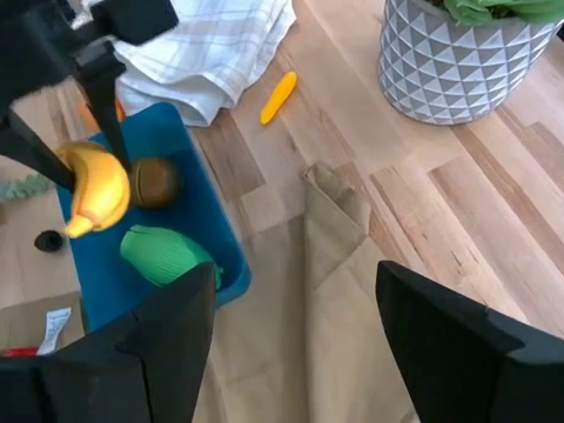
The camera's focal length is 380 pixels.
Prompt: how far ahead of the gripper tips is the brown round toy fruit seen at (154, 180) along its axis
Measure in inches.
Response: about 9 in

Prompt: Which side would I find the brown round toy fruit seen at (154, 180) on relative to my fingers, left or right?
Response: left

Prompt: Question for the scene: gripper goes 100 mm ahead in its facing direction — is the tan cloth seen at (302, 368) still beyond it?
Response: yes

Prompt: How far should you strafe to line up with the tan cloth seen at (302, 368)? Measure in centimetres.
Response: 2 cm to the right

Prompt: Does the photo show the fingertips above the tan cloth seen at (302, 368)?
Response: yes

